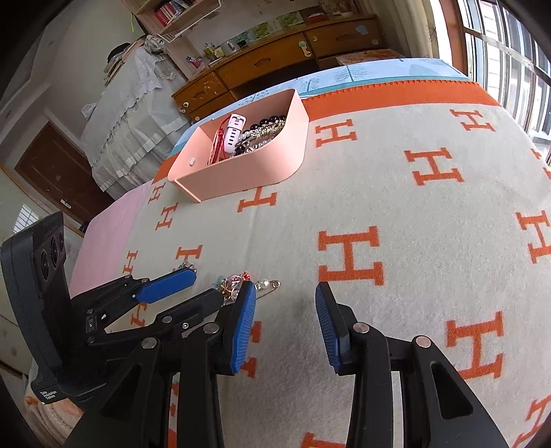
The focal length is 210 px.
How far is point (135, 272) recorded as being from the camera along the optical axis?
0.268 m

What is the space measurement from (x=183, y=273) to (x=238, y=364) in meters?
0.129

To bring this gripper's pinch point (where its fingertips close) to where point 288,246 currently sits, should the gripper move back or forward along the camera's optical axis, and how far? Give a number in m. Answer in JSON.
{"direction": "forward", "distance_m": 0.040}

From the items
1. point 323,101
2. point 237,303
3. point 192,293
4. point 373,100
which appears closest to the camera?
point 237,303

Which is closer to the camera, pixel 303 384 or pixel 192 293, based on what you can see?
pixel 303 384

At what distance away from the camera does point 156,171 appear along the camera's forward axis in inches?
54.18

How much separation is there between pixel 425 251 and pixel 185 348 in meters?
0.147

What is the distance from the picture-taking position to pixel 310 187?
18.9 centimetres

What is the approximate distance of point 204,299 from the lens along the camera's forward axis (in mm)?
140

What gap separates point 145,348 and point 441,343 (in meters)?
0.153

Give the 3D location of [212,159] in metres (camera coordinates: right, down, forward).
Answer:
(-0.091, -0.098, 0.242)

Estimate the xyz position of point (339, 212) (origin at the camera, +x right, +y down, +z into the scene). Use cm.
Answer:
(4.3, -1.9, 16.4)

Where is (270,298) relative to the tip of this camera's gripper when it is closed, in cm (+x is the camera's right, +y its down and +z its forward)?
(-1.2, 1.0, 2.6)

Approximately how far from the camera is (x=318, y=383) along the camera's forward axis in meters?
0.111

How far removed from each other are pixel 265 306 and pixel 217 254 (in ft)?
0.262

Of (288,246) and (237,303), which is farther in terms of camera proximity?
(288,246)

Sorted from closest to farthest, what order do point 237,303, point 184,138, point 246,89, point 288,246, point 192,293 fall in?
1. point 237,303
2. point 288,246
3. point 192,293
4. point 184,138
5. point 246,89

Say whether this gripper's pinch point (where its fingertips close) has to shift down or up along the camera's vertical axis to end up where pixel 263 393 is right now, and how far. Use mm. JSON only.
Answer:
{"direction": "down", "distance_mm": 75}

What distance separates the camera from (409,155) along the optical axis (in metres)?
0.159

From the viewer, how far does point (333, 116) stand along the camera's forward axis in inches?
9.03

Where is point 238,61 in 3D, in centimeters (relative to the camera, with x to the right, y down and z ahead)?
(-23.1, -87.0, 76.0)

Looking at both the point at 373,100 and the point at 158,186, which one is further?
the point at 158,186

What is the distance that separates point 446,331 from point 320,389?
8.8 centimetres

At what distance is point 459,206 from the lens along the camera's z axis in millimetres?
119

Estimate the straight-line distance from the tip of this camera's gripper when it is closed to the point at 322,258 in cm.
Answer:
4.1

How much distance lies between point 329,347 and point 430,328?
2.90 inches

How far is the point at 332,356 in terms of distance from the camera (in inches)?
2.83
